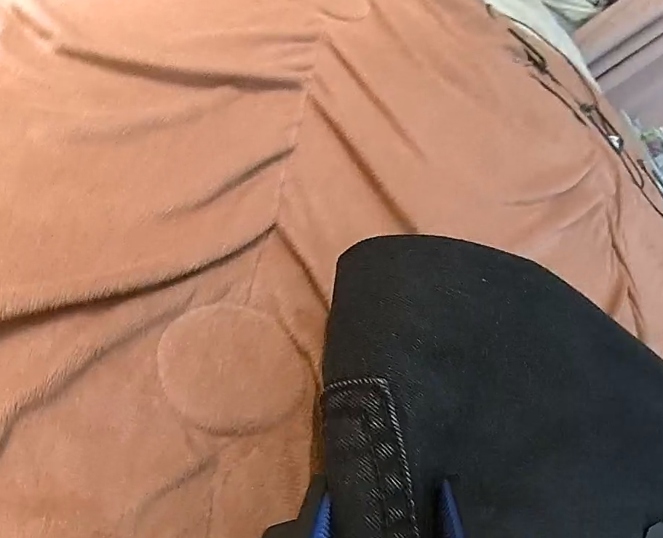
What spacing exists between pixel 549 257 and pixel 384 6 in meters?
0.288

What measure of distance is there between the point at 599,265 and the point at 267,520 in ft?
1.251

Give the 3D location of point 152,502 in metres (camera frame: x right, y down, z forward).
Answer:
(-0.056, 0.066, 0.116)

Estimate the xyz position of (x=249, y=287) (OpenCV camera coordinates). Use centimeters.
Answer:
(-3.2, 0.7, 17.6)

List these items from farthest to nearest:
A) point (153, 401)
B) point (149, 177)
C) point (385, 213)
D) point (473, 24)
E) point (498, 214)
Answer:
point (473, 24), point (498, 214), point (385, 213), point (149, 177), point (153, 401)

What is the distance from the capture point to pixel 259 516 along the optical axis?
12.9 centimetres

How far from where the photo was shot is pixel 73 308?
0.442ft

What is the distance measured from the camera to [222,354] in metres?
0.155

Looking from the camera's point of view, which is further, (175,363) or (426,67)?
(426,67)

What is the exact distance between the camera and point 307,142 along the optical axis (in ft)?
0.793

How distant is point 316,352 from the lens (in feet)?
0.574

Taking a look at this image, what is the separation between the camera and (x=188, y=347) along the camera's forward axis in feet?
0.492

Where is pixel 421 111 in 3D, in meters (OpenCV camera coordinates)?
(0.064, -0.122, 0.327)

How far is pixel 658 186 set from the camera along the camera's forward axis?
66.6cm

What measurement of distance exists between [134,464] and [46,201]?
102 millimetres

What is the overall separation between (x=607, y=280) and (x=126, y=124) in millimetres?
404

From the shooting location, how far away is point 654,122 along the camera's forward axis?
1351mm

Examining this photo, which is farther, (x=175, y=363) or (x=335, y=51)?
(x=335, y=51)

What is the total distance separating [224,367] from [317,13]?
0.310 meters

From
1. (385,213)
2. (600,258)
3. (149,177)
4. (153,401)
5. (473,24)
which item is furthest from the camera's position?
(473,24)

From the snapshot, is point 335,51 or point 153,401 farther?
point 335,51

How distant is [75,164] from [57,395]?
0.095 meters

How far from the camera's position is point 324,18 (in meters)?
0.335
